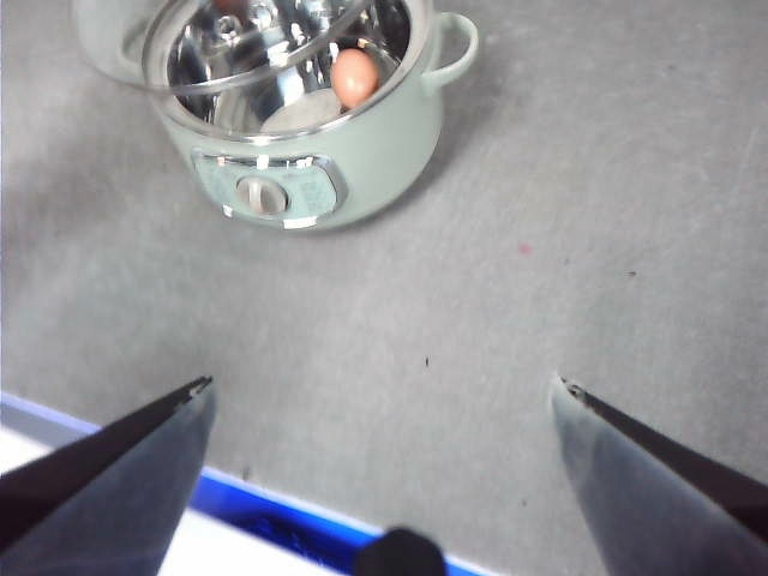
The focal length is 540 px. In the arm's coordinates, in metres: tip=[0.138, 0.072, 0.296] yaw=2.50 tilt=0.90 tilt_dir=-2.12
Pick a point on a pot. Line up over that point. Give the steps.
Pot: at (311, 133)
Going straight down, the gripper lands at: (433, 528)
Gap right in the picture ≈ -0.074 m
Gap up in the picture ≈ 0.241 m
Picture right, in the arm's axes = (cos(yaw), sin(yaw)) = (cos(2.50), sin(2.50)) = (-0.801, 0.598)
Picture up, in the arm's axes = (-sin(yaw), cos(yaw)) = (-0.598, -0.801)
Move = gap right · picture right + gap up · picture up = -0.074 · (-0.801, 0.598) + 0.241 · (-0.598, -0.801) = (-0.085, -0.237) m
New position = tip + move = (0.138, 0.072) + (-0.085, -0.237) = (0.053, -0.165) m
Length of the move = √((-0.085)² + (-0.237)²) = 0.252 m
Already lined up (within 0.02 m)? 0.252 ≥ 0.02, so no
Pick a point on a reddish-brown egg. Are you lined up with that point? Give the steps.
Reddish-brown egg: at (354, 76)
Going straight down, the gripper lands at: (433, 528)
Gap right in the picture ≈ -0.054 m
Gap up in the picture ≈ 0.348 m
Picture right, in the arm's axes = (cos(yaw), sin(yaw)) = (cos(2.50), sin(2.50)) = (-0.801, 0.598)
Picture up, in the arm's axes = (-sin(yaw), cos(yaw)) = (-0.598, -0.801)
Move = gap right · picture right + gap up · picture up = -0.054 · (-0.801, 0.598) + 0.348 · (-0.598, -0.801) = (-0.165, -0.311) m
New position = tip + move = (0.138, 0.072) + (-0.165, -0.311) = (-0.027, -0.239) m
Length of the move = √((-0.165)² + (-0.311)²) = 0.352 m
Lined up (within 0.02 m)? 0.352 ≥ 0.02, so no
